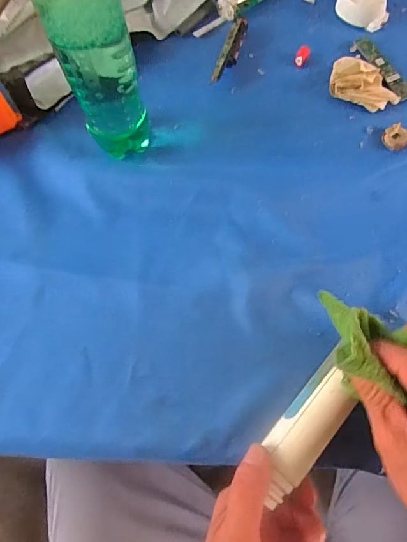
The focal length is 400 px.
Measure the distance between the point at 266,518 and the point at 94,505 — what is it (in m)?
0.192

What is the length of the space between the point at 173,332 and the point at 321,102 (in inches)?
11.46

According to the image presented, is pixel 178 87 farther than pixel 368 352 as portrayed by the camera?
Yes

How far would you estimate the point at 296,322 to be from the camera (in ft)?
1.092

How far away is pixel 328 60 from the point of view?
447 millimetres

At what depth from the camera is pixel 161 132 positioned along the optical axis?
42.2 centimetres

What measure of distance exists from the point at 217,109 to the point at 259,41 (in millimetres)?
114

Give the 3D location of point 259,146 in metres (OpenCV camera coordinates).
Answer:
(0.058, -0.127, 0.406)

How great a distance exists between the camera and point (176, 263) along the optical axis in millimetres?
360

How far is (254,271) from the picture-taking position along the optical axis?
35.0 cm

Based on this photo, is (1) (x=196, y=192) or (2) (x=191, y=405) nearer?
(2) (x=191, y=405)

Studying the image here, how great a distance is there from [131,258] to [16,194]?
0.142 m

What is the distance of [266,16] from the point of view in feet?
1.588

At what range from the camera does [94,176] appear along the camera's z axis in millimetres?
402

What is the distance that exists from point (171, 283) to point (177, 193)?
9.5 centimetres

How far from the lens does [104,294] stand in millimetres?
350

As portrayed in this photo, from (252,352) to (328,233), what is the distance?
128mm

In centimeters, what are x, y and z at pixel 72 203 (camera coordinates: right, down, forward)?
(-12.9, -6.7, 39.1)

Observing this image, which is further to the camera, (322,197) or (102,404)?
(322,197)

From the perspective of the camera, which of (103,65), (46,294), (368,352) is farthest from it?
(46,294)

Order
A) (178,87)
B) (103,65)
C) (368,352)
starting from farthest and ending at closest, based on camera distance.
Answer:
(178,87) → (103,65) → (368,352)

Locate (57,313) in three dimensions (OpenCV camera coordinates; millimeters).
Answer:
(-129, 37, 350)

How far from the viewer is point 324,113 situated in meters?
0.418
